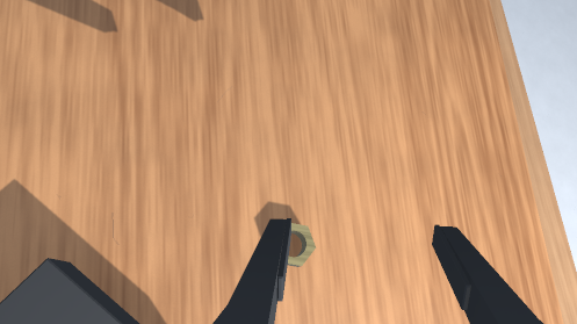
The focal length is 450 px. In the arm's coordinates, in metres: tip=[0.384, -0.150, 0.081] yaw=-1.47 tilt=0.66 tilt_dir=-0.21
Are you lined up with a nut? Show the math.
Nut: pixel (305, 245)
Spot straight below the gripper: (295, 253)
Offset right in the image ≈ 0.003 m
Offset up in the image ≈ 0.005 m
Image right, in the arm's axes = (cos(yaw), sin(yaw)) = (cos(-1.47), sin(-1.47)) = (0.101, -0.995)
Image up, in the arm's axes = (-sin(yaw), cos(yaw)) = (0.995, 0.101)
Move = offset right × image right + offset up × image up = 0.003 × (0.101, -0.995) + 0.005 × (0.995, 0.101) = (0.005, -0.002) m
Goal = tip + move = (0.384, -0.150) + (0.005, -0.002) = (0.389, -0.152) m
Distance to move = √(0.005² + (-0.002)²) = 0.005 m
Lined up (within 0.02 m)? 0.005 < 0.02, so yes
